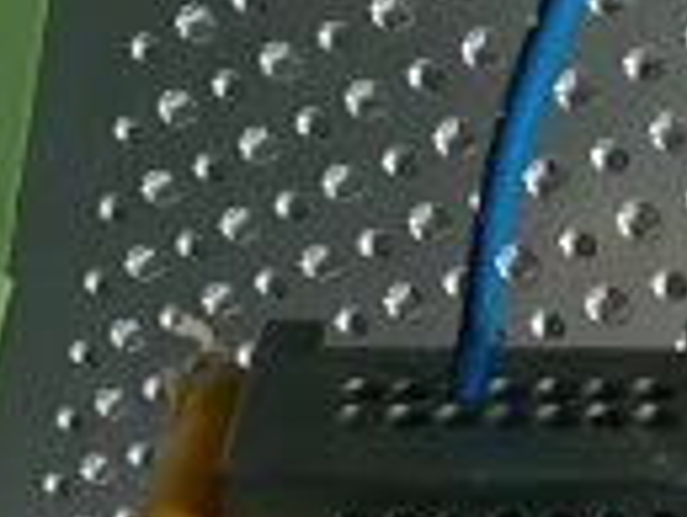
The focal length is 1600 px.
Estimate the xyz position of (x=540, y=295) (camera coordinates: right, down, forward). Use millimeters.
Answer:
(40, 8, 321)

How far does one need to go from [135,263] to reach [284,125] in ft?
0.18

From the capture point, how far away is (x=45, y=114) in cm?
35.8

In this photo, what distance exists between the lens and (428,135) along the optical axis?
0.32 m

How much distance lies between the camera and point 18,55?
13.94 inches

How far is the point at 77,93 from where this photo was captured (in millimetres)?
352

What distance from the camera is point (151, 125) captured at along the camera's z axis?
13.64 inches

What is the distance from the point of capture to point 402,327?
0.34 meters

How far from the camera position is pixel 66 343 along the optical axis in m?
0.38

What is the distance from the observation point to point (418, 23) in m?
0.31

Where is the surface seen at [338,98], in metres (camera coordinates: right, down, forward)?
(-0.001, -0.032, 0.324)

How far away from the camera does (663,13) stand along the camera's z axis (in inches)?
11.30

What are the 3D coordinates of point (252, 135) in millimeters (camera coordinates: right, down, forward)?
(-19, -26, 336)
